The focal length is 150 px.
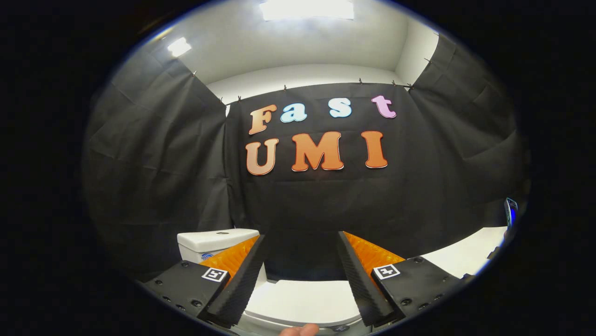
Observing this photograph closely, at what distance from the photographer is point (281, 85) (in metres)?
1.750

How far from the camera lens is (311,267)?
1028 millimetres

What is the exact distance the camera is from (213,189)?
1132 millimetres

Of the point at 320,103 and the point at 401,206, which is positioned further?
the point at 320,103

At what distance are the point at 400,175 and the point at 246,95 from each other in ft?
7.034

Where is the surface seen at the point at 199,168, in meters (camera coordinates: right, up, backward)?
(-0.835, 0.057, -1.029)

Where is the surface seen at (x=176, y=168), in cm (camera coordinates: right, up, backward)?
(-90.1, 4.6, -80.2)

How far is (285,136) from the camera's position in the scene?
4.077ft

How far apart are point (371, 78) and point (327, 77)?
69.1 centimetres

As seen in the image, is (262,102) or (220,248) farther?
(262,102)

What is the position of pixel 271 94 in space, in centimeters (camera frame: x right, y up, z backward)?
(-33.9, 95.7, -137.9)

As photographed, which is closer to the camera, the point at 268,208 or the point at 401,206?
the point at 401,206

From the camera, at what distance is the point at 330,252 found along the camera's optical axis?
3.331 feet

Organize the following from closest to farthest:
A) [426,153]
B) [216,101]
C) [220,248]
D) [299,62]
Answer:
[220,248]
[426,153]
[216,101]
[299,62]

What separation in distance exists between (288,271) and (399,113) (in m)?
1.848

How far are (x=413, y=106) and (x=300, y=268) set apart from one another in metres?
1.948

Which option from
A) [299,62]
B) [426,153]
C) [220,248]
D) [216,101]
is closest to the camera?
[220,248]

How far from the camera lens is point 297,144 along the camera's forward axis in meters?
1.192

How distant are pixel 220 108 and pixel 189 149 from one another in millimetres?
661

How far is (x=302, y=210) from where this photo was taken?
1115 millimetres

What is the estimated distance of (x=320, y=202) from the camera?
1.090 meters

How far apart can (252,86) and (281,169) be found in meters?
1.691

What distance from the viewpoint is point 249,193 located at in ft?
4.090
